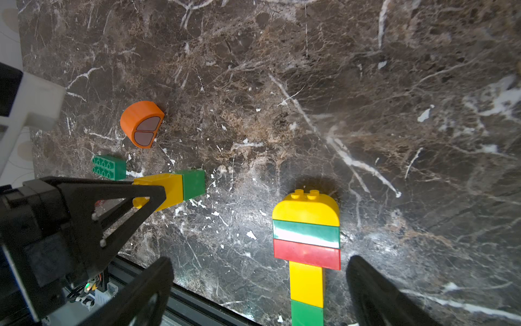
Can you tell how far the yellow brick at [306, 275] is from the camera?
0.178 m

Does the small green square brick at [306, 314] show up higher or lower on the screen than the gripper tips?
lower

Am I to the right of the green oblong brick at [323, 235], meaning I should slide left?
no

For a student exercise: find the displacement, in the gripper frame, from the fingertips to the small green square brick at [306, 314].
right: 0.046 m, down: 0.119 m, forward: 0.037 m

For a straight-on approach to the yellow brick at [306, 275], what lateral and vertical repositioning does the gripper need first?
right: 0.045 m, down: 0.084 m

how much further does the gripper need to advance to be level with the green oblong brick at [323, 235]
0.060 m

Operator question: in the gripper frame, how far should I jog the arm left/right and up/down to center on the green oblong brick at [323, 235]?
right: 0.057 m, down: 0.043 m

